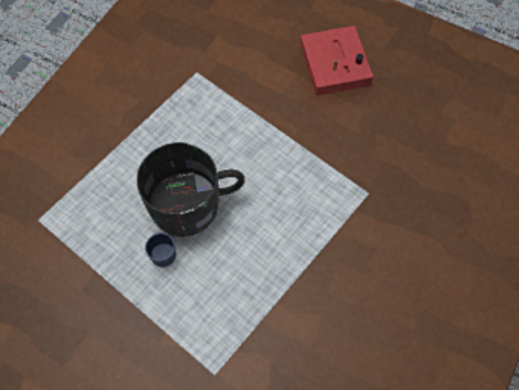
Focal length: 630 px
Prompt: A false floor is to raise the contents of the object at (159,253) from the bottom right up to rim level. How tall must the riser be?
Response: approx. 27 mm

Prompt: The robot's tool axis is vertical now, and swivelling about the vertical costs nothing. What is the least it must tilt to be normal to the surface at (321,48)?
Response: approx. 0 degrees

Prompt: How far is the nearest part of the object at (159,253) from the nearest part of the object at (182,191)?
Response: approx. 8 mm

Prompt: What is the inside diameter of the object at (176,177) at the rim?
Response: approx. 96 mm

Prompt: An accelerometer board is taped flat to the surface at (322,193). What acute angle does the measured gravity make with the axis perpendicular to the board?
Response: approx. 0 degrees

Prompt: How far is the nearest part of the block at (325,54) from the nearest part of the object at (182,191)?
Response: approx. 187 mm

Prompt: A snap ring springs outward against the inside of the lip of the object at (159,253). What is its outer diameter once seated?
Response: approx. 34 mm

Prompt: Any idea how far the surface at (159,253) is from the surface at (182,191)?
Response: approx. 89 mm

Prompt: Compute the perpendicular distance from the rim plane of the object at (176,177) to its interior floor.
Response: approx. 72 mm

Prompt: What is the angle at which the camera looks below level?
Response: approx. 64 degrees

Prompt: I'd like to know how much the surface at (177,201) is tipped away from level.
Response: approx. 0 degrees

